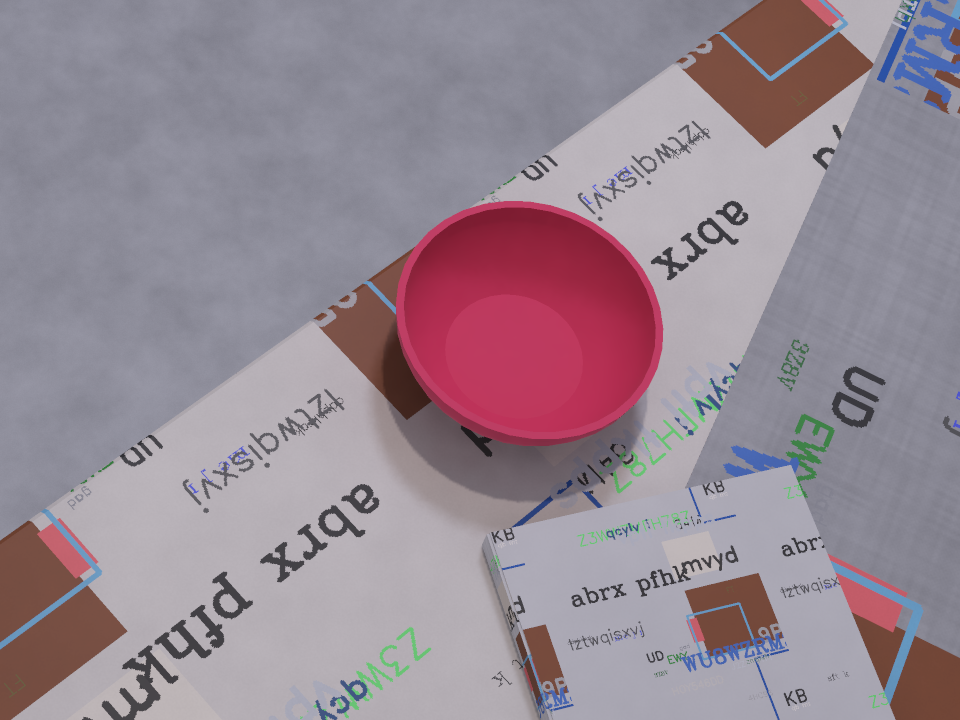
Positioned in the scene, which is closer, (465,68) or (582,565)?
(582,565)

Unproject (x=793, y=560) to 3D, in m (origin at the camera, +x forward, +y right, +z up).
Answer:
(0.801, 0.119, -0.076)

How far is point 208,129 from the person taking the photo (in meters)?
1.912

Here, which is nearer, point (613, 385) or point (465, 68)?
point (613, 385)

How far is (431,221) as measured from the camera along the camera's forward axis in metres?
1.910

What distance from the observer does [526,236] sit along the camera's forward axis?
83.6 cm

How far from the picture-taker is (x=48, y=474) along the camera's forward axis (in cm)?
172.4

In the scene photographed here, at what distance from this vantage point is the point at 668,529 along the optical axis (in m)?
0.797

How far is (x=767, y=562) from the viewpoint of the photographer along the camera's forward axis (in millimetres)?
798

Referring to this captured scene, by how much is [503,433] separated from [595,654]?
0.087m

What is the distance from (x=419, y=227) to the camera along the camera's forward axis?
190.5 centimetres

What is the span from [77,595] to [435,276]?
0.186m

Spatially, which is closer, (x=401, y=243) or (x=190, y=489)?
(x=190, y=489)

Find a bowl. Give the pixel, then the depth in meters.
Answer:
(528, 323), 0.837 meters

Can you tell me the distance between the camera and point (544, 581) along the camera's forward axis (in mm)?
777

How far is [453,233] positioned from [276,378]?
89 mm

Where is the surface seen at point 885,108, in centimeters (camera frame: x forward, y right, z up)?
(92.8, 17.8, 11.1)
